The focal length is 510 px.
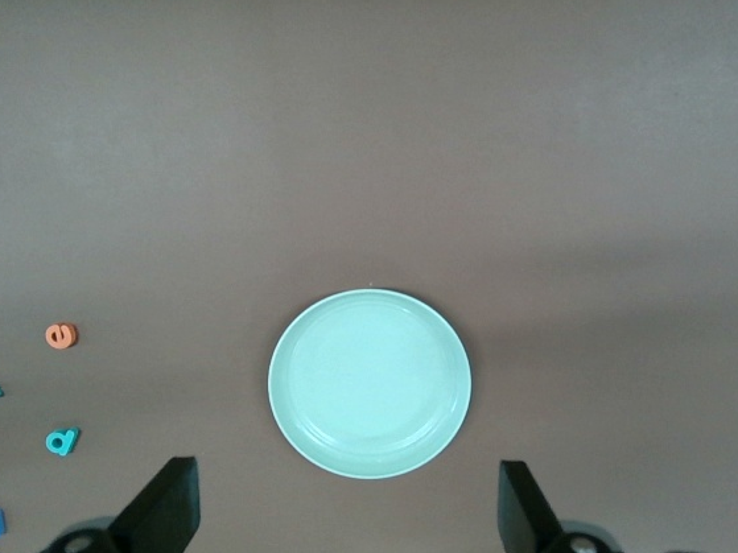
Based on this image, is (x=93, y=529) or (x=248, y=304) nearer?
(x=93, y=529)

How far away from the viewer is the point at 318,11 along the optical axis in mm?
459

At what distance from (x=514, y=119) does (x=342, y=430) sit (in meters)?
0.351

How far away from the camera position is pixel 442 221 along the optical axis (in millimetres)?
491

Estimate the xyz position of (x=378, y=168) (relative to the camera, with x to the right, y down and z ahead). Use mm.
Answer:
(9, -102, 483)

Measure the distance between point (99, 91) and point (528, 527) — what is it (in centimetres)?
51.3

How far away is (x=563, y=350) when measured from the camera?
512 mm

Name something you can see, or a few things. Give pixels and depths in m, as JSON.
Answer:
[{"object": "green plate", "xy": [371, 382], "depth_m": 0.520}]

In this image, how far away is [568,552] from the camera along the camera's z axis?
0.329 feet

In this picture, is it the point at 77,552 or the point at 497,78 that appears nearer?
the point at 77,552

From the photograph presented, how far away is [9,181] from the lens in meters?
0.494

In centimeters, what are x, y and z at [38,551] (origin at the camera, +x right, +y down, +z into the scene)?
(-36.5, 30.4, 56.8)

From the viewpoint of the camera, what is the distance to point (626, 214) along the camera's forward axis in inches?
19.12

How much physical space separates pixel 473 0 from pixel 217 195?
0.294 meters

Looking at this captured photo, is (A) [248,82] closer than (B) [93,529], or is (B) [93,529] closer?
(B) [93,529]

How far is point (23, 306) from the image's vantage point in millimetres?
516

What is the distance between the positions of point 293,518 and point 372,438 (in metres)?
0.131

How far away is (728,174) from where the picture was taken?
1.562 ft
